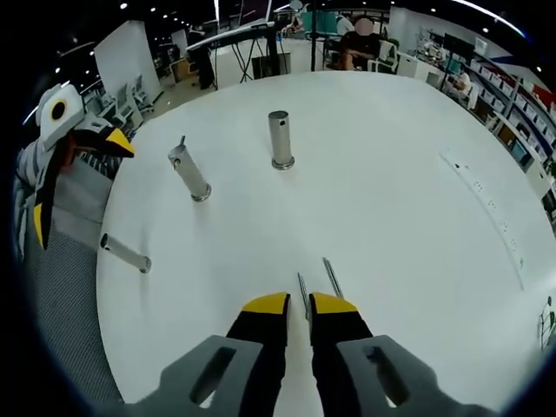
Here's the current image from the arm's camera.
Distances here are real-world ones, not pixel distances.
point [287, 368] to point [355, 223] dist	13.7 centimetres
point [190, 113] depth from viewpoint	33.1 centimetres
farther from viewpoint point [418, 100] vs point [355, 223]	point [418, 100]
